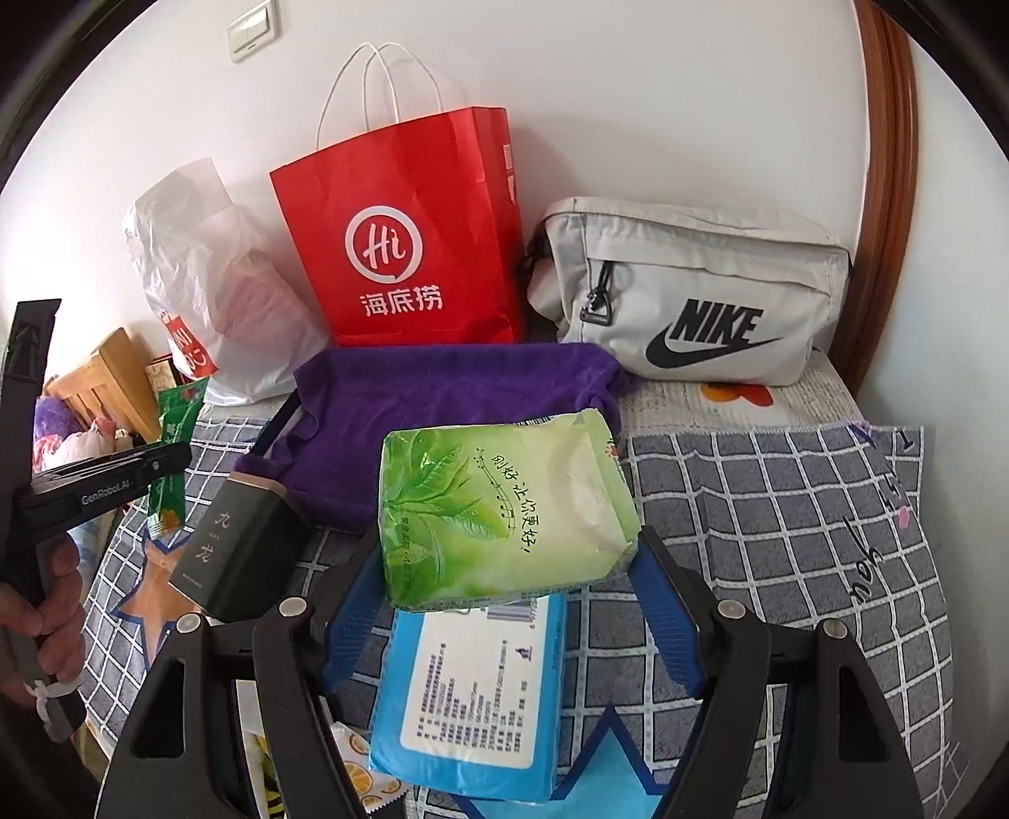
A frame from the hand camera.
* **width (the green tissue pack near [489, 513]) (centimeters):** 7
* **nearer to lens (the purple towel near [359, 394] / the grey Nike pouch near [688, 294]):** grey Nike pouch
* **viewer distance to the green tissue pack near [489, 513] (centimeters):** 10
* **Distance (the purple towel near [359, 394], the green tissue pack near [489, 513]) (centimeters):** 36
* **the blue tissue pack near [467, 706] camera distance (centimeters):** 15
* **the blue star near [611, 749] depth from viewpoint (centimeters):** 16
